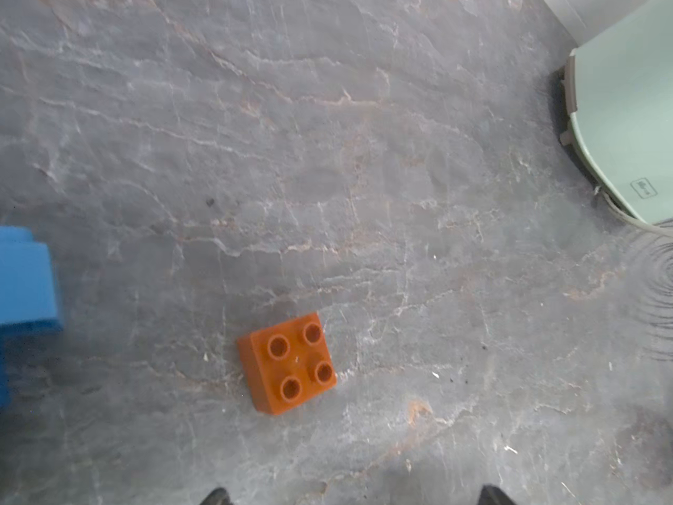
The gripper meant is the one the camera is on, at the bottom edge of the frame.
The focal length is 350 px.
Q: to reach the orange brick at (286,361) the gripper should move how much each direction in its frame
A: Relative to the gripper's fingertips, the orange brick at (286,361) is positioned 2.7 cm to the left, 0.3 cm up and 5.5 cm forward.
